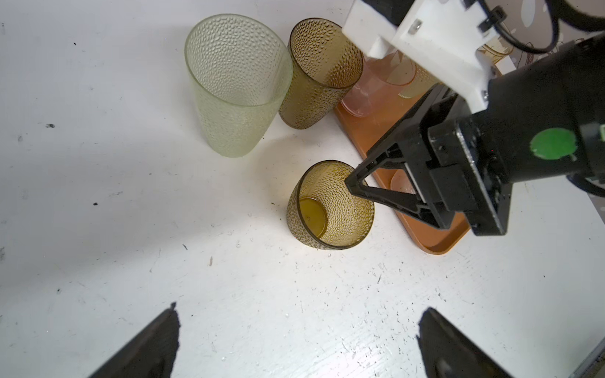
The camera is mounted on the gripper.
Which is nearer to the camera, would you say: the spot at pixel (178, 141) or the spot at pixel (400, 193)? The spot at pixel (400, 193).
Of the spot at pixel (427, 194) and the spot at pixel (421, 231), which one is farther from the camera? The spot at pixel (421, 231).
Quick one: depth of the spot at pixel (278, 181) (mm)? 287 mm.
Measure how far the spot at pixel (178, 141) and the spot at pixel (239, 109) are from each other. Report lengths in mm. 127 mm.
How far is the spot at pixel (239, 109) from me, looking through this camera (mm)? 172 mm.
the depth at the spot at pixel (318, 352) (mm)? 253 mm.
How far off is the spot at pixel (421, 231) from the spot at pixel (400, 193) (mm)? 173 mm.
